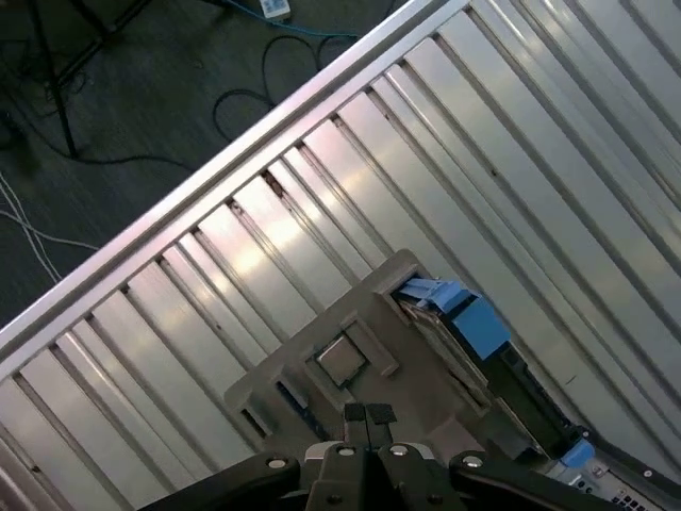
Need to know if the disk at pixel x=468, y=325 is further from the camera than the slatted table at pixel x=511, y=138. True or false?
False.
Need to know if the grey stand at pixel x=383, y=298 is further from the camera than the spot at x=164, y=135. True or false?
False.
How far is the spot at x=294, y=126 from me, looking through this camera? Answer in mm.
377 mm.
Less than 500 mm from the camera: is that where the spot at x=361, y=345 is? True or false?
True.
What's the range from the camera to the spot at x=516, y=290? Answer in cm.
38.0 cm.
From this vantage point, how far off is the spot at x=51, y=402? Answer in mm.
365 mm.
